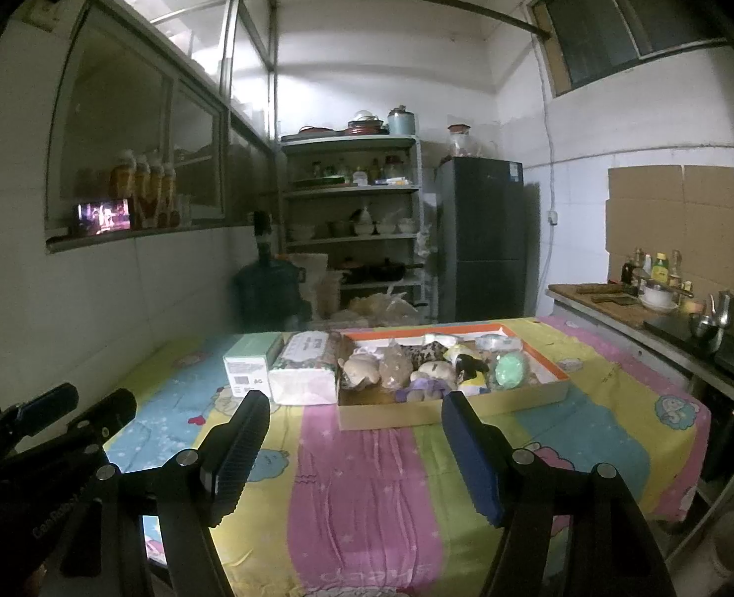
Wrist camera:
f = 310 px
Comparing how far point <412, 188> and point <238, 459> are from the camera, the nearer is point <238, 459>.
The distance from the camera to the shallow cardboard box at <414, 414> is 315 millimeters.
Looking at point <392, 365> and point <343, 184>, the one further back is point <343, 184>.
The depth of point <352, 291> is 2230 millimeters.
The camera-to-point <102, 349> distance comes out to 390 millimeters.
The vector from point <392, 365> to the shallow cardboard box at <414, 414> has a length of 81 millimeters.
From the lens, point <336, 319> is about 1496 millimeters away.
